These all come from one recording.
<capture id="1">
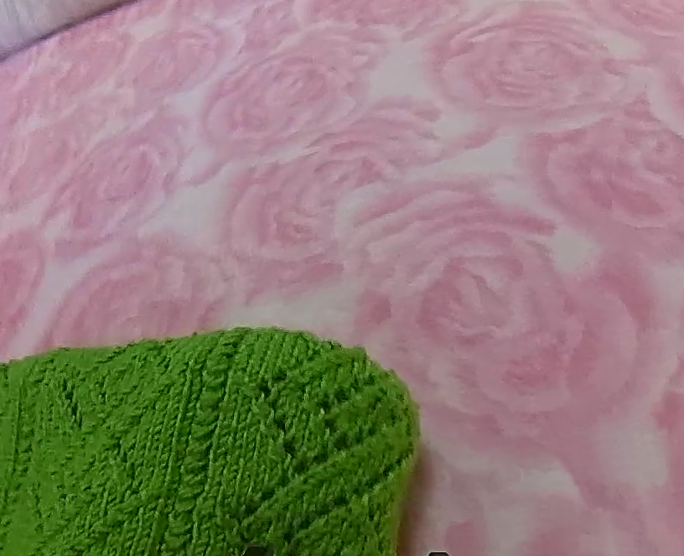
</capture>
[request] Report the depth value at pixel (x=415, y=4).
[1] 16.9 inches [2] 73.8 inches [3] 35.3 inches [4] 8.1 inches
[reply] 1
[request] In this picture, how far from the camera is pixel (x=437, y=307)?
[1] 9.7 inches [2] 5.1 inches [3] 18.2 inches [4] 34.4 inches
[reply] 1
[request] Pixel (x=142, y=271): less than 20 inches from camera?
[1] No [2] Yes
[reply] 2
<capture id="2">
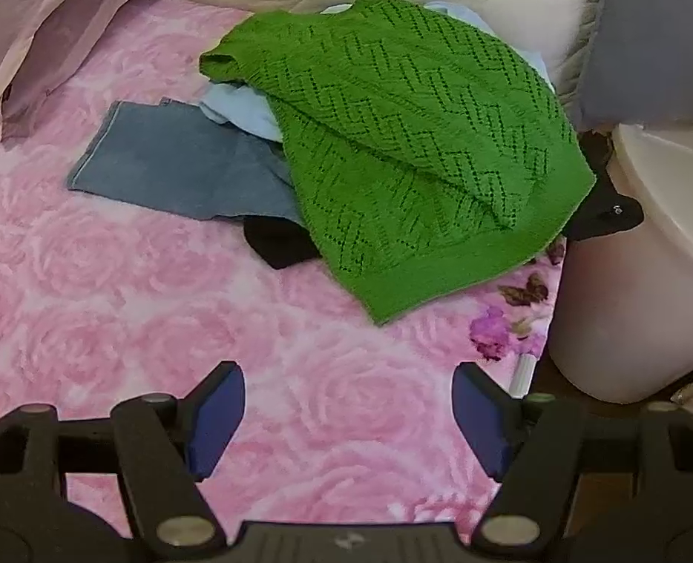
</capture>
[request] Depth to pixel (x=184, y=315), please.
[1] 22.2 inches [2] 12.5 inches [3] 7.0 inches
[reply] 1
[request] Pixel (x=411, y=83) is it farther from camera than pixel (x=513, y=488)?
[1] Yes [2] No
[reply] 1
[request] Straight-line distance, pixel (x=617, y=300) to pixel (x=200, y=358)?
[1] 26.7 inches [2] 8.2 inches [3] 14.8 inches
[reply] 1
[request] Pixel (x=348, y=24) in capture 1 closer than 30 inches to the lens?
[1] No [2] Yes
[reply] 2
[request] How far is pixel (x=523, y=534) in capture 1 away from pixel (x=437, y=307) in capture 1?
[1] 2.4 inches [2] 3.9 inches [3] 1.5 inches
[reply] 2
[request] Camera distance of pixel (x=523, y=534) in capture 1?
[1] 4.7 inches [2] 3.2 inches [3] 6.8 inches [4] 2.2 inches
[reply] 3
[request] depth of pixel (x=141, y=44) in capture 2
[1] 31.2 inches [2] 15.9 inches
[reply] 1
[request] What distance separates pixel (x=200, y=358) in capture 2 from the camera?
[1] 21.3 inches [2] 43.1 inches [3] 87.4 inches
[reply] 1
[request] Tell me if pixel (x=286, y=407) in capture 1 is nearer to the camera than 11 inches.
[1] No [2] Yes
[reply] 2
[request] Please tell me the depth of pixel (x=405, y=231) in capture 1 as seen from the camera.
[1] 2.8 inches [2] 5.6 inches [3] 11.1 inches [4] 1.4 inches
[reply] 3
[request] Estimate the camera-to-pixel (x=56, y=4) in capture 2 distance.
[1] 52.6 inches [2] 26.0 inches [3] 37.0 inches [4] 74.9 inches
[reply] 2
